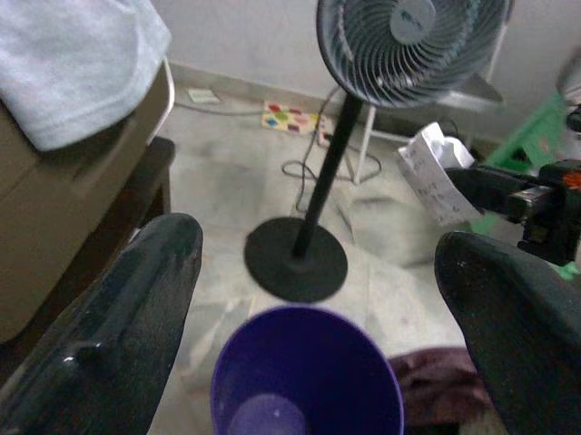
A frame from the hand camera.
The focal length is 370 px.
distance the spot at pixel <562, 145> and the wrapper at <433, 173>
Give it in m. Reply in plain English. A straight line from the spot at pixel <562, 145> to the wrapper at <433, 173> would be 0.906 metres long.
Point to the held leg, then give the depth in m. I can't find the held leg in this picture.
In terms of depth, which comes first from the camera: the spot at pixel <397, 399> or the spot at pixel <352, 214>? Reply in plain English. In the depth comparison of the spot at pixel <397, 399> and the spot at pixel <352, 214>, the closer one is the spot at pixel <397, 399>.
